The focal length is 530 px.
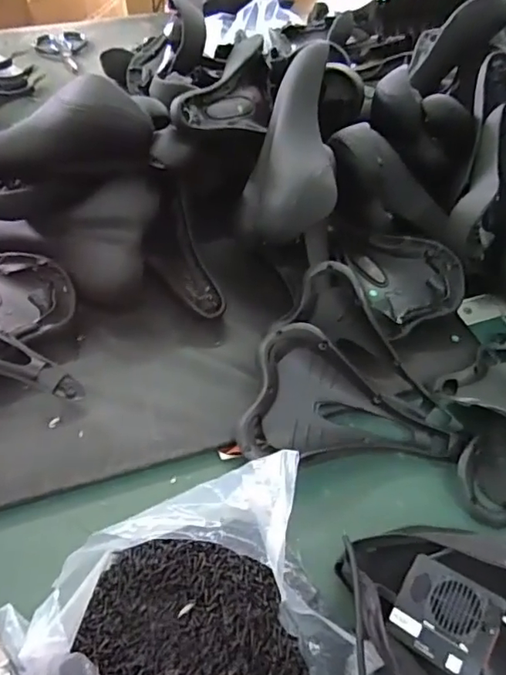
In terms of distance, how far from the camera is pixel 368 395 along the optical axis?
0.57m

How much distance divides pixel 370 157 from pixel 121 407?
418 millimetres

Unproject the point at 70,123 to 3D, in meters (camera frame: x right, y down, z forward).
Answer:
(-0.204, -0.240, 0.595)

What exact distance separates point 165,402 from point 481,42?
2.533ft

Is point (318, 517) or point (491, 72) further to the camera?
point (491, 72)

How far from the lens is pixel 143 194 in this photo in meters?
0.63

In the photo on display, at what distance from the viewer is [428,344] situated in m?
0.65

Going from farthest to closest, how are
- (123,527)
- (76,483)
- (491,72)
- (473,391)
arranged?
(491,72), (473,391), (76,483), (123,527)

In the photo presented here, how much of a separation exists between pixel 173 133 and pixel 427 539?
497mm

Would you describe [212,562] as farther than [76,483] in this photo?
No

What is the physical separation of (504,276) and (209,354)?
37.4cm

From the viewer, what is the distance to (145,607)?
0.47m

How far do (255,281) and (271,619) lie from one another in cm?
39.4

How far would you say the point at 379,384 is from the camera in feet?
1.97

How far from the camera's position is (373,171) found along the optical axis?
651 mm

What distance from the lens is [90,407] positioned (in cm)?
57.8

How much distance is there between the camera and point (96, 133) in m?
0.60

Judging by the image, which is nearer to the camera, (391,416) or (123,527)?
(123,527)

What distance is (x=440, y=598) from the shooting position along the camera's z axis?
431 millimetres

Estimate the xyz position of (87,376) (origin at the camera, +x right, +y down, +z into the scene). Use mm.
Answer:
(-187, 44, 599)

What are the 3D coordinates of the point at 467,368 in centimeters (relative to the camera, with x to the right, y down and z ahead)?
(24.8, 3.5, 61.2)

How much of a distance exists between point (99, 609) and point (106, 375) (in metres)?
0.24

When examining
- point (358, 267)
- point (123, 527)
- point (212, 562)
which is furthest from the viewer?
point (358, 267)
